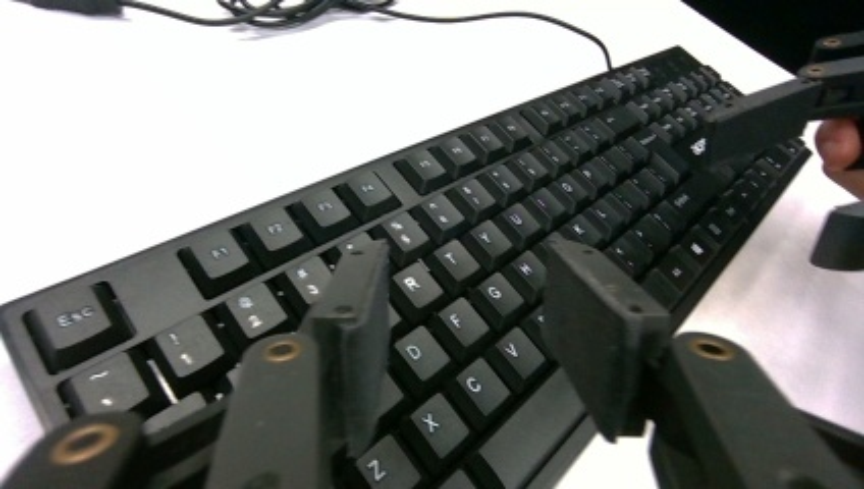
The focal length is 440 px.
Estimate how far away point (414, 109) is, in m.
0.237
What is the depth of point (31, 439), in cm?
11.4
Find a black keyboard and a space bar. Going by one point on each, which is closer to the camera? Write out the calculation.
Black keyboard: pixel (567, 168), depth ~ 21.3 cm
Space bar: pixel (512, 457), depth ~ 12.8 cm
Depths: 12.8 < 21.3
Closer: space bar
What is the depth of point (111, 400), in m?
0.105
